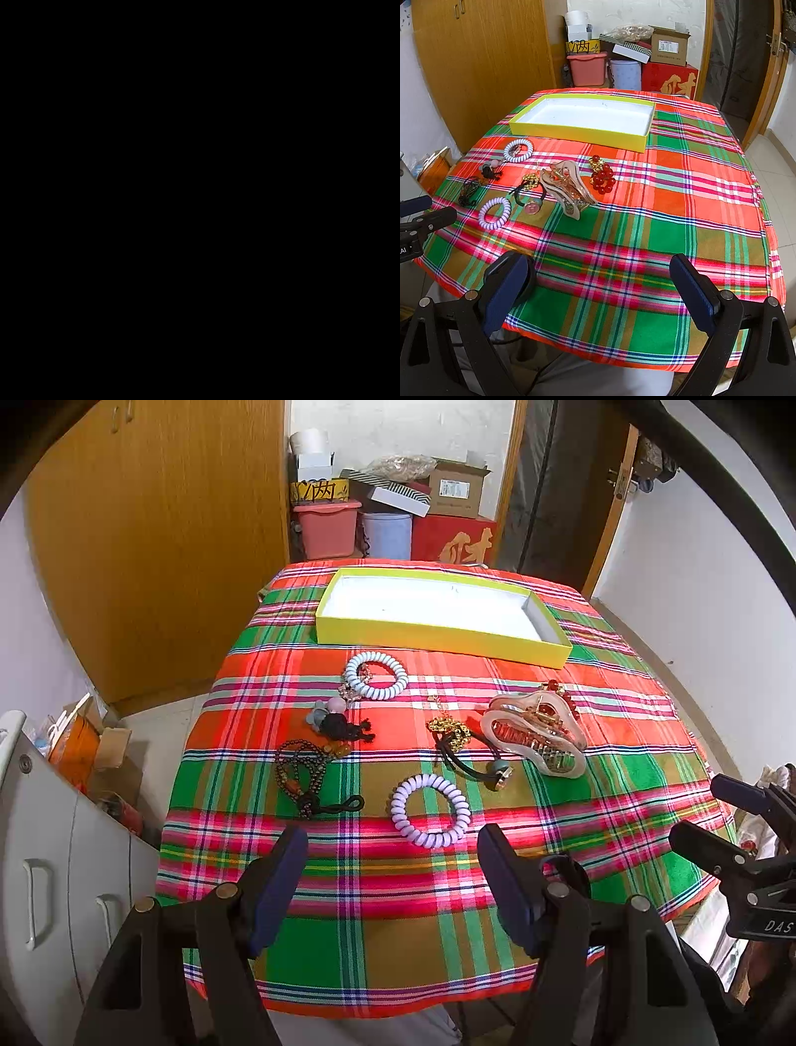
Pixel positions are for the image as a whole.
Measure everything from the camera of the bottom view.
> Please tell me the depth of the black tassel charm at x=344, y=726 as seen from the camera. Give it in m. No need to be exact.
0.22 m
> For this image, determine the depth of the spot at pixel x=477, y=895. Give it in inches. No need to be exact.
6 in
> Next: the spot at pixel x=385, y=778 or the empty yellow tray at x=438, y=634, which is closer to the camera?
the spot at pixel x=385, y=778
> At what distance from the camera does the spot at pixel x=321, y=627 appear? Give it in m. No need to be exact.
0.28 m
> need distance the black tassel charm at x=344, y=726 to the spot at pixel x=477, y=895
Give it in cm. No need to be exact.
15 cm
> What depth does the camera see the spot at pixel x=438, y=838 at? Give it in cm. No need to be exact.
18 cm
